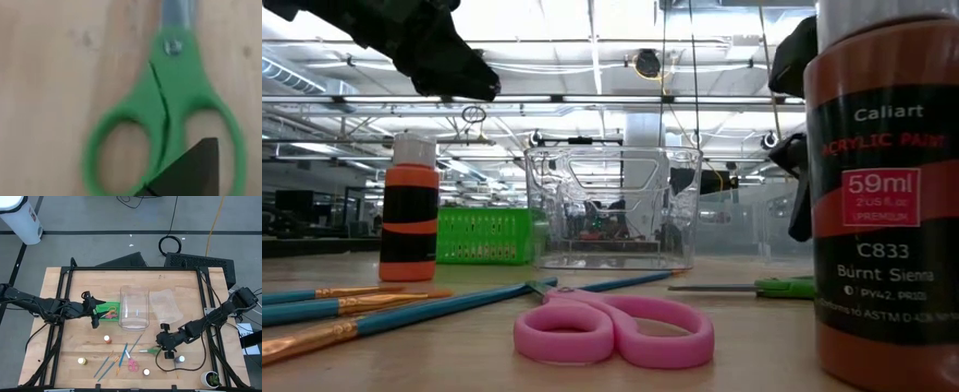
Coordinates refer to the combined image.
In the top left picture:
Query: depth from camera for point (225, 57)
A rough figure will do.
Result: Roughly 15 centimetres.
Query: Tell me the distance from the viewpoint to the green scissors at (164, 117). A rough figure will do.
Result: Roughly 15 centimetres.
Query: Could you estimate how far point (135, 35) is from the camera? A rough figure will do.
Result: Roughly 16 centimetres.
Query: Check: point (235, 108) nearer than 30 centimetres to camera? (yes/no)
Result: Yes.
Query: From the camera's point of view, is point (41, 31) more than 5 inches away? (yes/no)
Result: Yes.
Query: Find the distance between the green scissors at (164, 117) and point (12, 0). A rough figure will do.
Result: Roughly 8 centimetres.
